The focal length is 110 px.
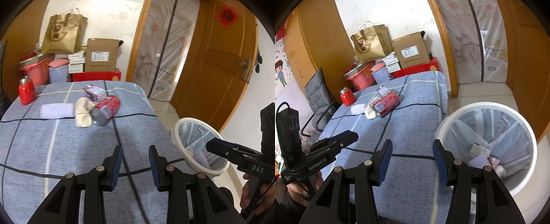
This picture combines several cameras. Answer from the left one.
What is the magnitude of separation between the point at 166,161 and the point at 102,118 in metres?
0.186

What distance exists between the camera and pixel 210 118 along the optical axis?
767mm

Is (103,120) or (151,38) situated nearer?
(103,120)

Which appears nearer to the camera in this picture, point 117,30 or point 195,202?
point 195,202

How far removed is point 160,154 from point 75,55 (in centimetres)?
79.6

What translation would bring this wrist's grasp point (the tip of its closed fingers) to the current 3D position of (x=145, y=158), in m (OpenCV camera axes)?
(0.019, 0.043, 0.074)

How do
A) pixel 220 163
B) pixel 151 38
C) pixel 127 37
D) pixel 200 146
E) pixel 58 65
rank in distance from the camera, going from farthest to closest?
1. pixel 151 38
2. pixel 127 37
3. pixel 58 65
4. pixel 200 146
5. pixel 220 163

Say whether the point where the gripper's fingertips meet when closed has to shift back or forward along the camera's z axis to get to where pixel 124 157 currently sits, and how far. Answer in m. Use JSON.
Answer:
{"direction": "forward", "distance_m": 0.069}

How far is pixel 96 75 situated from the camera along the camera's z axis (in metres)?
0.720

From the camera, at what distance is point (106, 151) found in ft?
0.667

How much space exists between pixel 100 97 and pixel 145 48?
3.682 ft

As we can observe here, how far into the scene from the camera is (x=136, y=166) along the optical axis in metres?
0.188

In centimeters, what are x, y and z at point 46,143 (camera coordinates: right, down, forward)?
(-20.0, 5.1, 16.9)

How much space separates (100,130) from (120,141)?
0.059 m

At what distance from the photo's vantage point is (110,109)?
0.247 meters

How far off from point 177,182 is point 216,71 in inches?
42.40

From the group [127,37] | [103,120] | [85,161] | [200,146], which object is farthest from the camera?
[127,37]

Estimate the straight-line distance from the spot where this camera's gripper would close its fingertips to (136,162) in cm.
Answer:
8.0

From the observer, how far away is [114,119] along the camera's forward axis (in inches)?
11.13

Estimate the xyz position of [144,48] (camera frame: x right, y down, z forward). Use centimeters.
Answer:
(9.6, -85.3, 104.5)

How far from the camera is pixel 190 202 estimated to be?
0.448 feet

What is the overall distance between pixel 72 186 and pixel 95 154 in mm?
142

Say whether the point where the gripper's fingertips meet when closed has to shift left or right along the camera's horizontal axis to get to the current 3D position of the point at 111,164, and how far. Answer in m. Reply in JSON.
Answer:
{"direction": "left", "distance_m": 0.022}

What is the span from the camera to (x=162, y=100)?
5.407ft

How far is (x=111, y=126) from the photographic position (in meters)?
0.261

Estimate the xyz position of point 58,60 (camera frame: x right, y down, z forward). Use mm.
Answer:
(-619, -472, 561)

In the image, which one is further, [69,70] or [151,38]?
[151,38]
